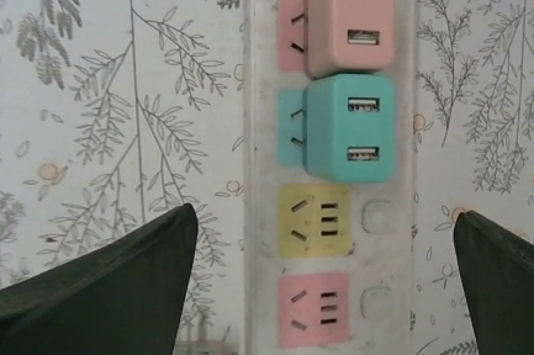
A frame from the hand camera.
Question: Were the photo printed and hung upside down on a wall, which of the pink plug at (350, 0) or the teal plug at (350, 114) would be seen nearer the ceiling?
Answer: the teal plug

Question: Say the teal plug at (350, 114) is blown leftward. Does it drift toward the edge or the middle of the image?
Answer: the middle

